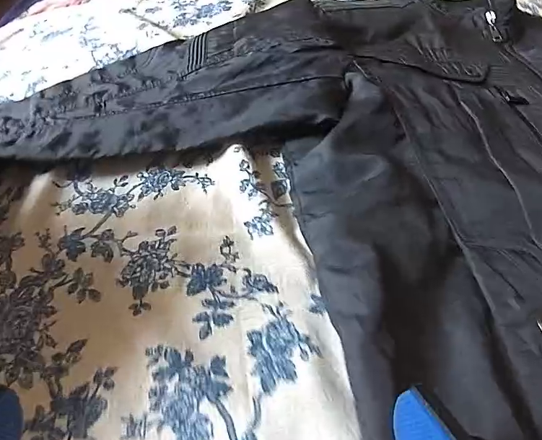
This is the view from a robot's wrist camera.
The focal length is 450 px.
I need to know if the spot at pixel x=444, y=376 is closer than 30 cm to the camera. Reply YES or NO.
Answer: YES
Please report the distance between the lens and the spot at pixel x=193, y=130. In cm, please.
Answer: Roughly 28.1 cm from the viewpoint.
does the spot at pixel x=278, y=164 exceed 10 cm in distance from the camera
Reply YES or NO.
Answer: YES
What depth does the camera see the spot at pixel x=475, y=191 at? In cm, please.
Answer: Maybe 24.0 cm.
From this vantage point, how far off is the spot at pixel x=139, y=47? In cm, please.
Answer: The spot at pixel x=139, y=47 sits about 42.0 cm away.
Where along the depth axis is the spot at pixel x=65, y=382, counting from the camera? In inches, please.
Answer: About 6.4 in from the camera.
